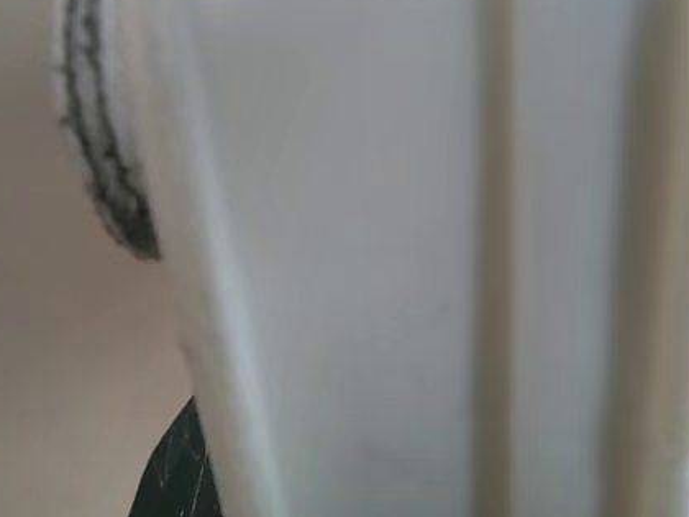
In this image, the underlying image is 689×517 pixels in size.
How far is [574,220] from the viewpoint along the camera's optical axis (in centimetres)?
6.0

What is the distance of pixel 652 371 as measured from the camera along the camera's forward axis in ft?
0.206

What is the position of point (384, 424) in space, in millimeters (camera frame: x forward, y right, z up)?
(59, 4, -15)

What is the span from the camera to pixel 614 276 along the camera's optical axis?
62mm

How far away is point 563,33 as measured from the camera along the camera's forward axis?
5.7 centimetres

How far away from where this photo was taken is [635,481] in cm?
6.3

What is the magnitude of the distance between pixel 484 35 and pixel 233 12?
2.2cm

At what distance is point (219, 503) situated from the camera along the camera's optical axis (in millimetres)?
63

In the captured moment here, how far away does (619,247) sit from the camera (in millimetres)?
61

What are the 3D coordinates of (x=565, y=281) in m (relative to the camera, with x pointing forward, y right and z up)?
(0.061, 0.021, -0.002)

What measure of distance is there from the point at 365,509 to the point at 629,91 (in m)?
0.045

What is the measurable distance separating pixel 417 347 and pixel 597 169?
2.3 cm

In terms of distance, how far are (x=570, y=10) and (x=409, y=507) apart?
1.85 inches

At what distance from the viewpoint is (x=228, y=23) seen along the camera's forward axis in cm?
5.7

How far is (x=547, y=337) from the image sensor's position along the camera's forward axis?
0.201ft

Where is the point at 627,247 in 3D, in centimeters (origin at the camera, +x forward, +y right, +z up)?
(6.1, 2.7, 0.1)
